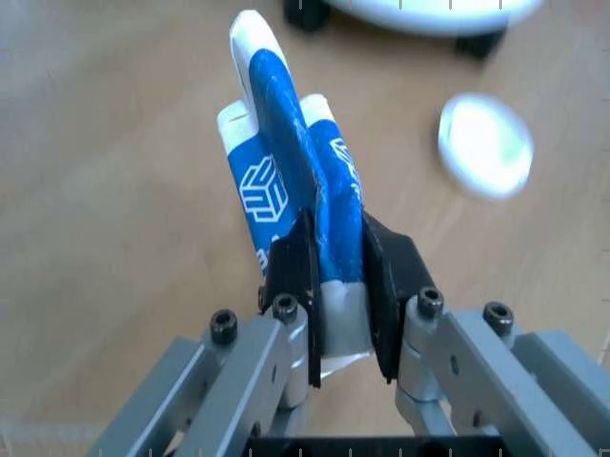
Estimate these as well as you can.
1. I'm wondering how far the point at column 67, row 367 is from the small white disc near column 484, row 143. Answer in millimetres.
Roughly 445 mm in a straight line.
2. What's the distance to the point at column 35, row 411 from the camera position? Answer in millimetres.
Somewhere near 232 mm.
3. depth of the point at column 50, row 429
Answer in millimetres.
The camera is 228 mm from the point at column 50, row 429.
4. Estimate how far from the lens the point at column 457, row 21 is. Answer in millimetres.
I'd say 333 mm.
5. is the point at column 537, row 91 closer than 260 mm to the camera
No
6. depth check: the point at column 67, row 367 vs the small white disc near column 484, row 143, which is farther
The small white disc near column 484, row 143 is the more distant one.
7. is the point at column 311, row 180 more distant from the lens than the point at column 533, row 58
No
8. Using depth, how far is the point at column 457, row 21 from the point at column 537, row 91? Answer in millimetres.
Roughly 177 mm.
